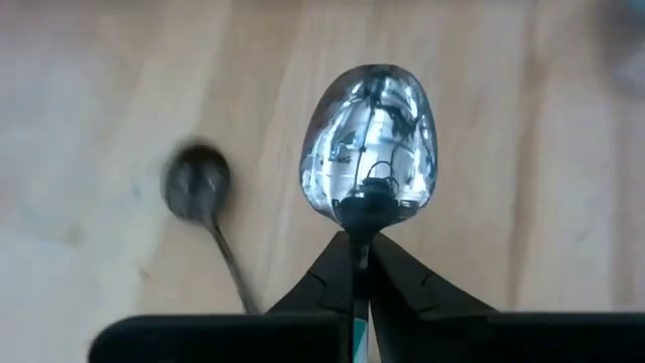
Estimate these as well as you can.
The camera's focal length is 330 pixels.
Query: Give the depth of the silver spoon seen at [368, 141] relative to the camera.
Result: 9.3 centimeters.
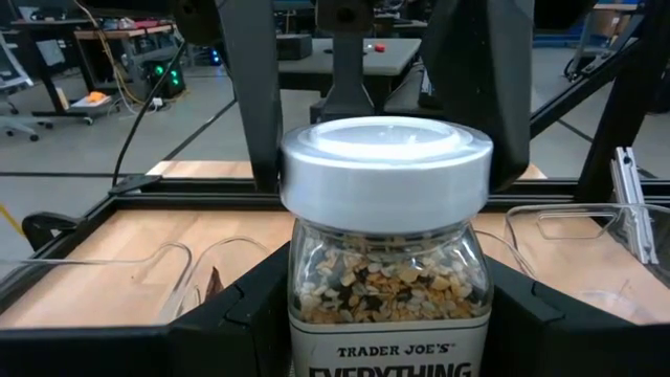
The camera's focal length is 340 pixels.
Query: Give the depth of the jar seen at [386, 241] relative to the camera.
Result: 6.1 centimeters.
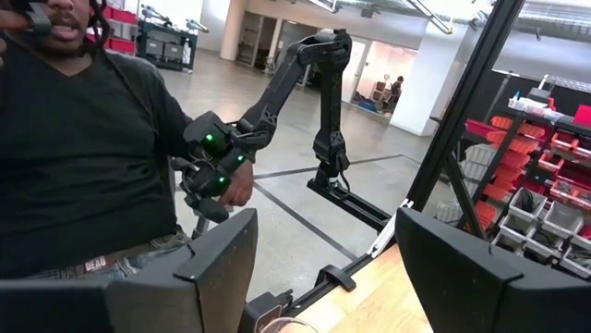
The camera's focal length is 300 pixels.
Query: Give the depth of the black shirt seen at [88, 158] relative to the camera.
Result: 58.2 centimeters.
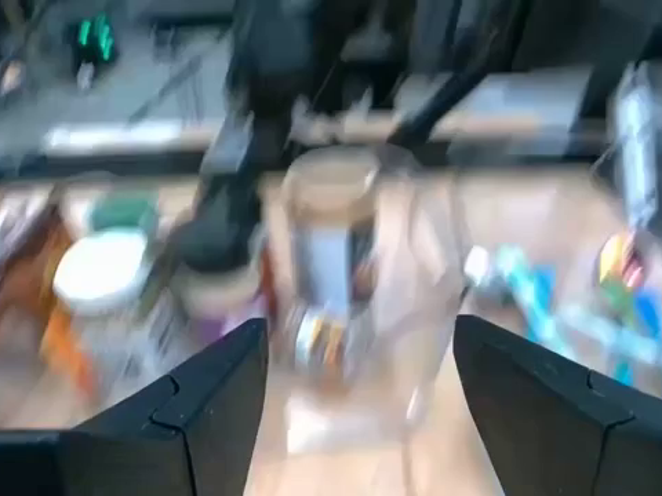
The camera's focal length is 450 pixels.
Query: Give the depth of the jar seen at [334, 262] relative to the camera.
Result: 28.4 centimeters.
